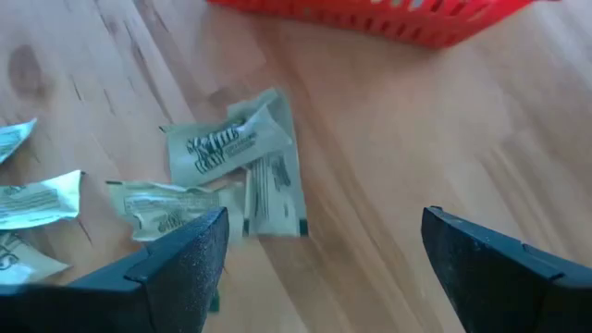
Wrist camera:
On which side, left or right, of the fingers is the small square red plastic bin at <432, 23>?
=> Right
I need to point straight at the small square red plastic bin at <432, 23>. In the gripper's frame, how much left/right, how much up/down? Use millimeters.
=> Right by 41 mm, up by 67 mm
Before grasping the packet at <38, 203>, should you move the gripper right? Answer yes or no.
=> No
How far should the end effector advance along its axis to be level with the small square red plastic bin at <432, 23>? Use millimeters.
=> 35 mm
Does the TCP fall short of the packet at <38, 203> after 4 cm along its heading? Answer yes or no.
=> No
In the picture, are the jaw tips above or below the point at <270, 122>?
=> Below
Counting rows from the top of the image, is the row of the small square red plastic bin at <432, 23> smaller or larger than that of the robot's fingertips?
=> Smaller
